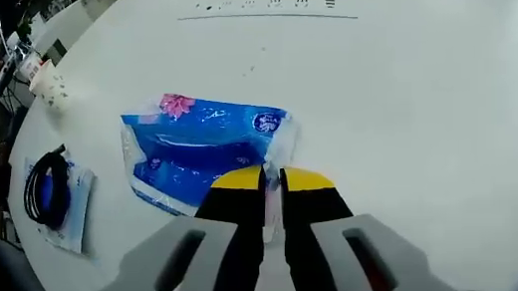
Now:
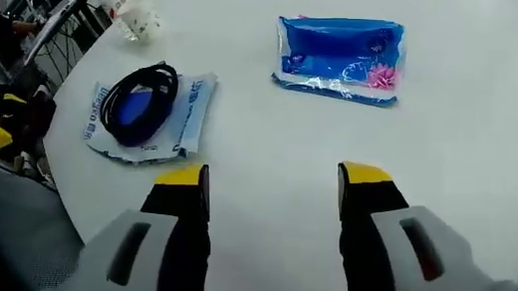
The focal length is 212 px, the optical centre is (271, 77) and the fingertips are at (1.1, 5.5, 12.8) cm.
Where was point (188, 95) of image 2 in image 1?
[77, 188]
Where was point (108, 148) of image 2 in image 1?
[40, 227]
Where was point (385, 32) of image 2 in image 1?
[243, 145]
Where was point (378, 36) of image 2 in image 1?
[238, 147]
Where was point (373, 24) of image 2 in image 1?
[229, 133]
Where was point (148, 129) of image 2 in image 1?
[58, 216]
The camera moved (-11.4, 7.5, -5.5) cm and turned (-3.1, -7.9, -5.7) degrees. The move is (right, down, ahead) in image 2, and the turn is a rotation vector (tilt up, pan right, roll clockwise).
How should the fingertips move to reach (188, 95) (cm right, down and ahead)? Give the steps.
In image 1: (77, 188)
Lens distortion: too large to triangulate
Depth: about 22.1 cm
Right of the camera: about -9.2 cm
Down from the camera: about 2.0 cm
Offset = (right, down, depth) - fingertips = (-9.2, 2.0, 22.1) - (1.1, 5.5, 12.8) = (-10.3, -3.5, 9.3) cm
Between the fingers? no
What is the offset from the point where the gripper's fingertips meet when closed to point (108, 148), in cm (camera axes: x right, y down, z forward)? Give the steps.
In image 1: (40, 227)
Lens distortion: too large to triangulate
Depth: about 18.7 cm
Right of the camera: about -19.6 cm
Down from the camera: about 8.6 cm
Offset = (right, down, depth) - fingertips = (-19.6, 8.6, 18.7) - (1.1, 5.5, 12.8) = (-20.7, 3.1, 5.9) cm
Between the fingers? no
